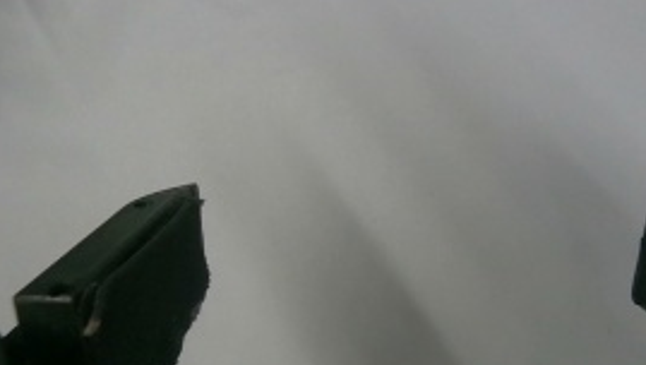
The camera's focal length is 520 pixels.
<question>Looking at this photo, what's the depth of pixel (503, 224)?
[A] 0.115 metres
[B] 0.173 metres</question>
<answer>B</answer>
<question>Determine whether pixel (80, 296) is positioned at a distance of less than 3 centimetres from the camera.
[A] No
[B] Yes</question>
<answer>A</answer>
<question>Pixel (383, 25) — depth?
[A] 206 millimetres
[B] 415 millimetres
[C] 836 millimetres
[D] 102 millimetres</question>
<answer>A</answer>
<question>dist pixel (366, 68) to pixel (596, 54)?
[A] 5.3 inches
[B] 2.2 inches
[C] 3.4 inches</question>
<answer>C</answer>
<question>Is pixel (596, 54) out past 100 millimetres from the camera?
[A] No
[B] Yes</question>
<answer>B</answer>
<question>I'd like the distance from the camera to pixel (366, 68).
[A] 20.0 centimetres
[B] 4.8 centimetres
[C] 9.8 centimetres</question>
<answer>A</answer>
